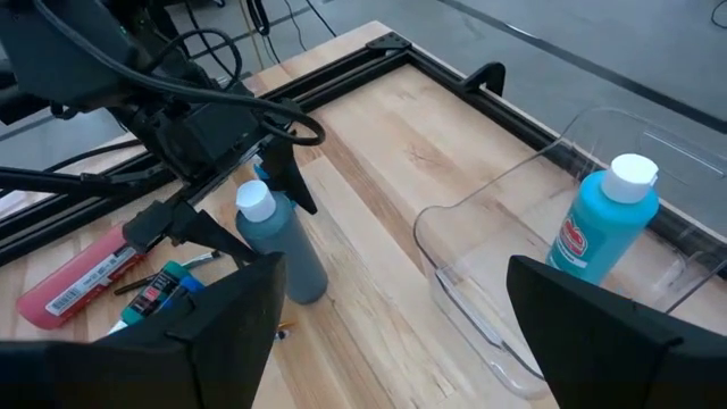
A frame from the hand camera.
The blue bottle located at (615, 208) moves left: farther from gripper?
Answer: No.
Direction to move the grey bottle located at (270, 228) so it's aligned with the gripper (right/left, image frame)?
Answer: Right.
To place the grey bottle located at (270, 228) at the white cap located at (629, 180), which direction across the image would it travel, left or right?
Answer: Right.
